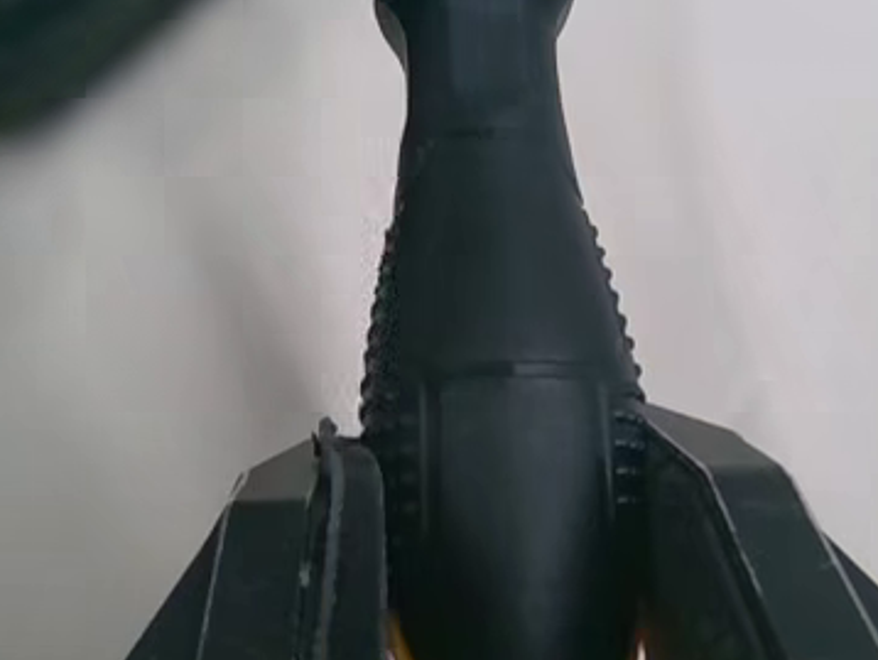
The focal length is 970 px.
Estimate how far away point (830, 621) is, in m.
0.061
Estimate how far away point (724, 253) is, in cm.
19.2
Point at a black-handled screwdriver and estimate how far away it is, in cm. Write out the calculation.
Location: (501, 391)
Opposite edges: (377, 297), (612, 290)
Size in the image = √((612 - 377)² + (297 - 290)²) = 235 px
Physical size ≈ 2.2 cm
Distance = focal length × physical size / size in the image = 970 × 2.2 / 235 = 9.1 cm
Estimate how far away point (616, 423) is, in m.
0.085
